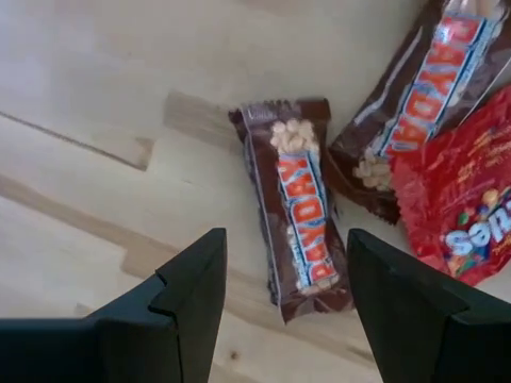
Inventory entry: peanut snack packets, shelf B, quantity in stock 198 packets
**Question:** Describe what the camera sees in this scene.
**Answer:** Some shiny snack packets lie on a pale wooden surface, with a brown one near the middle and others towards the right. The dark fingers of a gripper reach in from the bottom of the view, on either side of the middle packet's lower end.

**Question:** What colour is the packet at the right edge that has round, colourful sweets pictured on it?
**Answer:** That packet is red.

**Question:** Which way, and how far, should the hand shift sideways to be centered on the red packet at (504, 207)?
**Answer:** 8.7 centimetres to the right.

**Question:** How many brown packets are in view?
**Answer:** Two brown packets.

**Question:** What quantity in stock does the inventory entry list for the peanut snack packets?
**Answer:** 198 packets

